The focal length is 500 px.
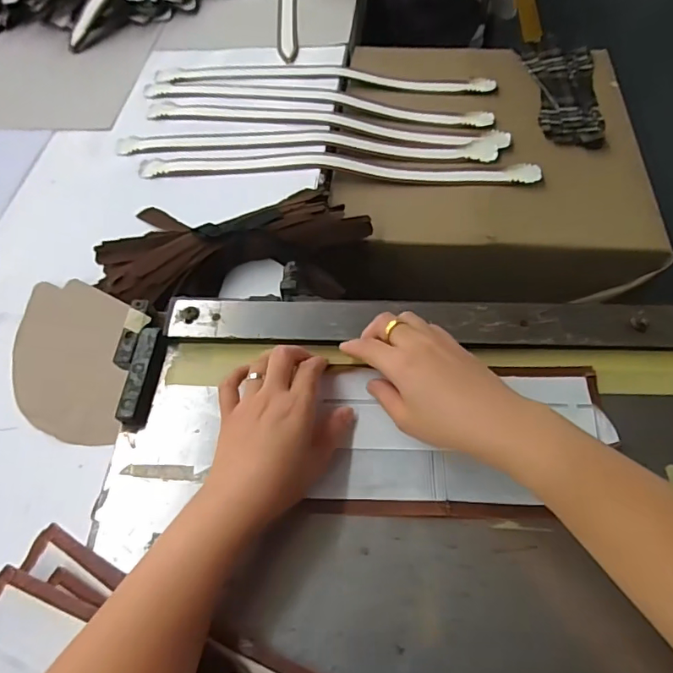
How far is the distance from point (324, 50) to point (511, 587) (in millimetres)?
878

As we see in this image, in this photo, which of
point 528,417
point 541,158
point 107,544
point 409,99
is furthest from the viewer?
point 409,99

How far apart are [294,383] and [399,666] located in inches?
7.20

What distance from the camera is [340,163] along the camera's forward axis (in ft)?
2.396

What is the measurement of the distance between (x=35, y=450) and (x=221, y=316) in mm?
280

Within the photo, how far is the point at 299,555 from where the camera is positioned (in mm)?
331

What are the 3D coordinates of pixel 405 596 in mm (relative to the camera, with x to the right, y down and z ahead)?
(43, 163, 311)

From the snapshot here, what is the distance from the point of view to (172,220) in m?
0.694

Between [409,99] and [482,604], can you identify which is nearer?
[482,604]

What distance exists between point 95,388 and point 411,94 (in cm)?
67.0

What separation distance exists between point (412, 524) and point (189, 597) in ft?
0.478

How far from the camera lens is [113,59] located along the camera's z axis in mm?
902

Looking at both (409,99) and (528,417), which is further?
(409,99)

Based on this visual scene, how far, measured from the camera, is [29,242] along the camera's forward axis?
66.8cm

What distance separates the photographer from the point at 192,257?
1.924ft

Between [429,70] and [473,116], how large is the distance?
0.152m

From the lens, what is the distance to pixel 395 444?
36.7 cm

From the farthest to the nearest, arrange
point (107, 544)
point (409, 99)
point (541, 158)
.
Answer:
point (409, 99), point (541, 158), point (107, 544)

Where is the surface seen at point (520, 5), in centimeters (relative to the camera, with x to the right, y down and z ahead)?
(85.6, -154.1, 231.6)

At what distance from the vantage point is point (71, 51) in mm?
916

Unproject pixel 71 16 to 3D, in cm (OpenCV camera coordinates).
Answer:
(-49.9, -60.3, 93.7)

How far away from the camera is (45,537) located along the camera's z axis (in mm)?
344

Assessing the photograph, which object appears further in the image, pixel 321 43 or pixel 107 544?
pixel 321 43
